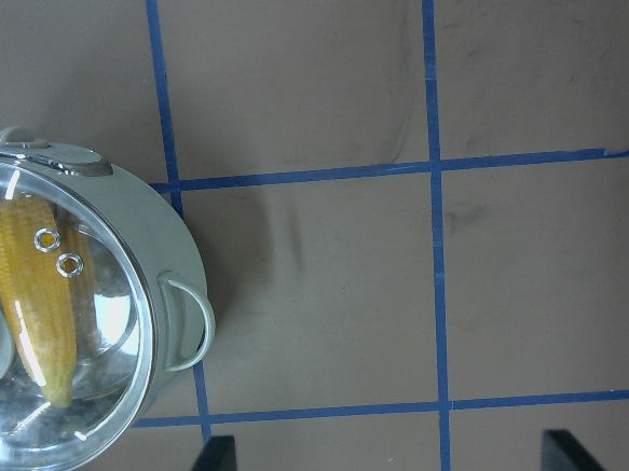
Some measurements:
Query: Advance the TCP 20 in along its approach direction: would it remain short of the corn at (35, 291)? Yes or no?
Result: No
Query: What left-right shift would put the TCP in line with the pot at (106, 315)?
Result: Best guess: 20.7 cm to the left.
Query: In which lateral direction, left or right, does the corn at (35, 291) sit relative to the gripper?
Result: Left.
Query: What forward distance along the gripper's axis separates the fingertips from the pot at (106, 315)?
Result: Around 24.1 cm to go.
